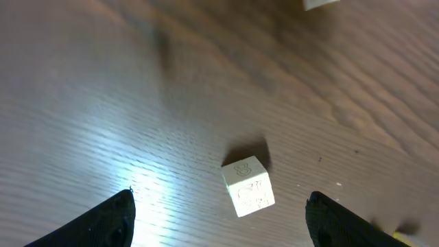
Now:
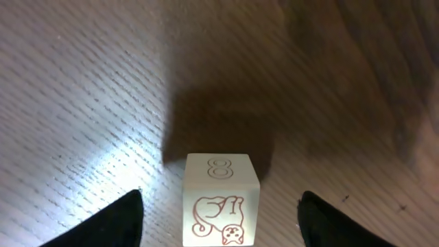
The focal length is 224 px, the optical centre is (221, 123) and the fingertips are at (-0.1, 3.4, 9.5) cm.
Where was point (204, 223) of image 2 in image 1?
[245, 201]
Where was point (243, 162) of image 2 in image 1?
[254, 161]
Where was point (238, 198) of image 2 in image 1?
[258, 181]
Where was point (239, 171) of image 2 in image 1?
[253, 167]
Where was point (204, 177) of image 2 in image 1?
[236, 177]
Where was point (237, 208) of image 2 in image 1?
[260, 187]
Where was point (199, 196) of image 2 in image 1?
[238, 188]
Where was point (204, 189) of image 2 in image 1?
[239, 183]
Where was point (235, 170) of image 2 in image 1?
[251, 167]
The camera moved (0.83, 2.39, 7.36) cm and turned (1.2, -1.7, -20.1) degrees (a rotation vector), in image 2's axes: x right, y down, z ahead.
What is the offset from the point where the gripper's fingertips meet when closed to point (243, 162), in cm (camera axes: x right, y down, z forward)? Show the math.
In image 1: (254, 161)
Lens distortion: small
With the camera's turn undone = (254, 161) rotated by (-1.2, 1.7, 20.1) degrees = (245, 176)
Disparity in y = 176 - 162 = 14 px
Pixels from centre = 176 - 123 = 53 px
Depth = (focal length × move down - pixels from centre × move ahead) / disparity = (224 × 2.39 - 53 × 7.36) / 14 = (535.36 - 390.08) / 14 = 145.28 / 14 = 10.4 cm
Right of the camera = (x - centre x) × depth / focal length = (243 - 221) × 10.4 / 224 = 1.0 cm
Down from the camera = (y - centre y) × depth / focal length = (162 - 123) × 10.4 / 224 = 1.8 cm
Offset = (right, down, depth) - fingertips = (1.0, 1.8, 10.4) - (-0.1, 3.4, 9.5) = (1.1, -1.6, 0.9) cm
Would the fingertips close on that exact spot? maybe
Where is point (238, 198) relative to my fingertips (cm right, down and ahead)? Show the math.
In image 1: (258, 181)
Lens distortion: small
With the camera's turn undone = (258, 181) rotated by (-1.2, 1.7, 20.1) degrees = (242, 197)
Disparity in x = 242 - 238 = 4 px, too small to triangulate
Depth ≈ 8.4 cm
Right of the camera = (x - centre x) × depth / focal length = (238 - 221) × 8.4 / 224 = 0.6 cm
Down from the camera = (y - centre y) × depth / focal length = (198 - 123) × 8.4 / 224 = 2.8 cm
Offset = (right, down, depth) - fingertips = (0.6, 2.8, 8.4) - (-0.1, 3.4, 9.5) = (0.7, -0.6, -1.1) cm
Would the fingertips close on that exact spot? yes
